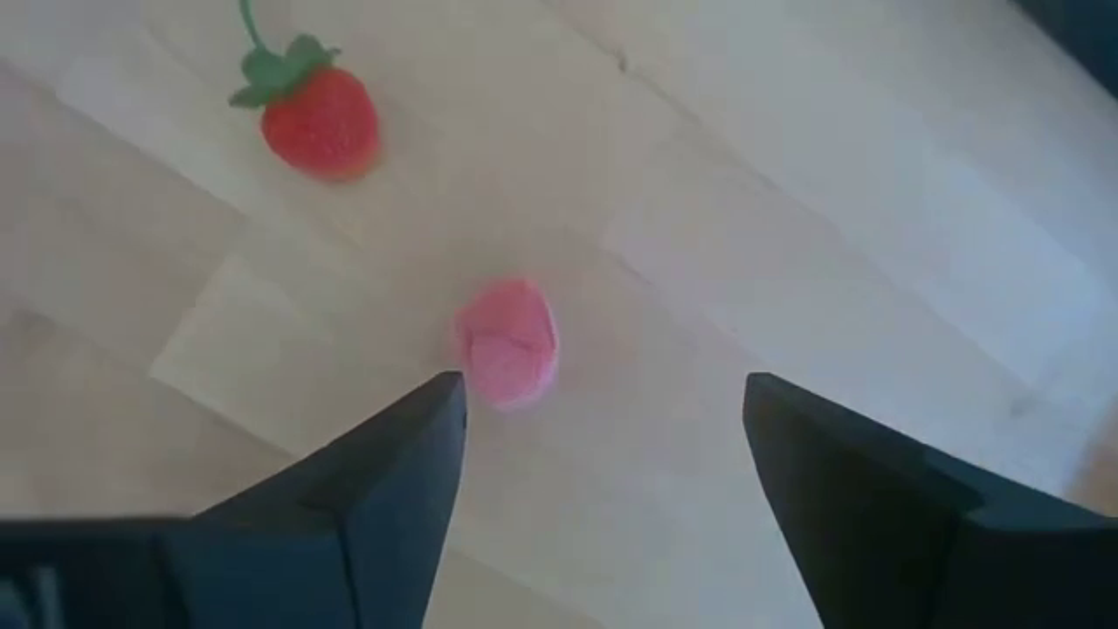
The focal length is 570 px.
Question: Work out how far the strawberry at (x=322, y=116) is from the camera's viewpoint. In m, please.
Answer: 0.142 metres

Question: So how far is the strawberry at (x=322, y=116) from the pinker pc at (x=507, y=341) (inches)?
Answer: 2.9 inches

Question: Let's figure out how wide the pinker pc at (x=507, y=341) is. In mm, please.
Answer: 27 millimetres

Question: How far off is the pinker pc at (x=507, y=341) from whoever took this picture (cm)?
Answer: 15.4 centimetres

